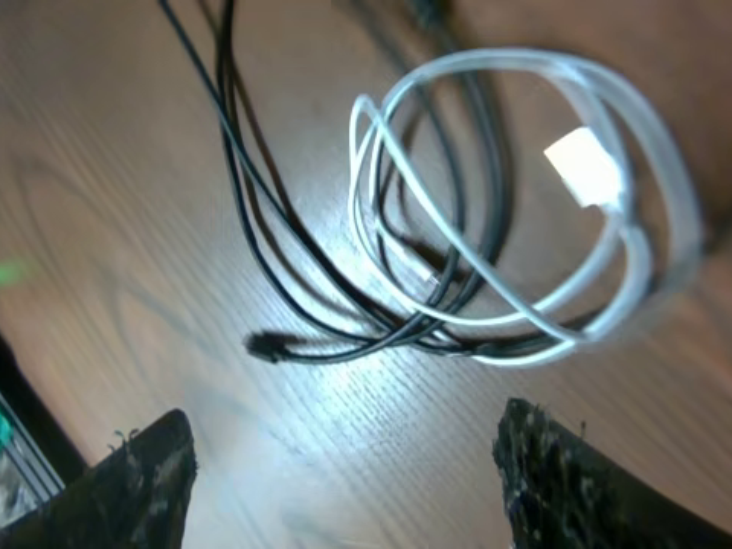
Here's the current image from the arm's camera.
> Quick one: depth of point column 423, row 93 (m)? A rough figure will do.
0.20
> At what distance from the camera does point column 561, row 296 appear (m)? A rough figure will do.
0.20
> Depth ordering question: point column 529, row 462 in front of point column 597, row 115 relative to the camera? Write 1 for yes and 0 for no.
1
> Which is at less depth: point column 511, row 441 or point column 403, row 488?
point column 511, row 441
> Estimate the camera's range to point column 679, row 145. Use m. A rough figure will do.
0.17
